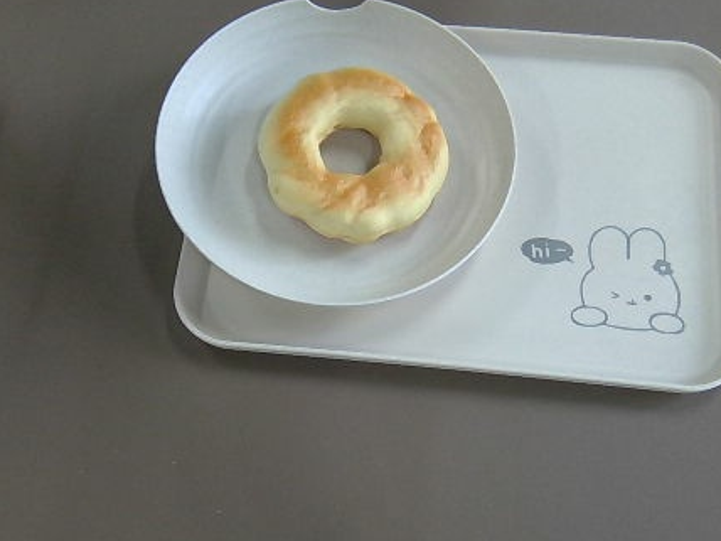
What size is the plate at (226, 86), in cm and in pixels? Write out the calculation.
Real size ~ 19.9 cm
Edge pixels: (155, 151), (514, 151)
Size in the image = 514 - 155 = 359 px
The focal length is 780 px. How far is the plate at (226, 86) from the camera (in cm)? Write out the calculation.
Depth = focal length * real size / size in the image = 780 * 19.9 / 359 = 43.2 cm
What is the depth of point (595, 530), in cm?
39.2
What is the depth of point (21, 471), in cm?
41.7
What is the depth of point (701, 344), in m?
0.418
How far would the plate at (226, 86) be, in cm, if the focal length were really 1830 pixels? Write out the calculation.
Depth = focal length * real size / size in the image = 1830 * 19.9 / 359 = 101.4 cm
